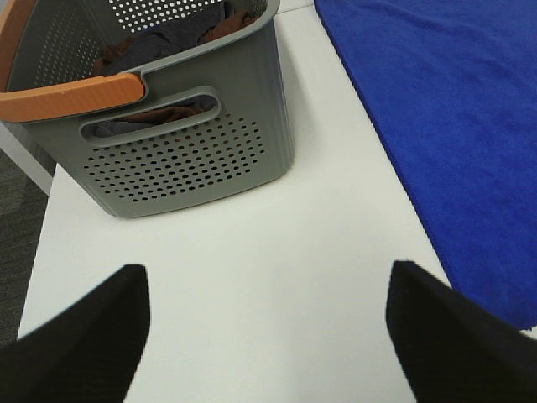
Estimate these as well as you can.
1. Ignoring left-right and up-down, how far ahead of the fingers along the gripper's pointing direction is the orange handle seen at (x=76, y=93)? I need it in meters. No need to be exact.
0.22 meters
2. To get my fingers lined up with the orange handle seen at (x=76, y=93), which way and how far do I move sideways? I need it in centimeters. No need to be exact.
Left 14 centimeters
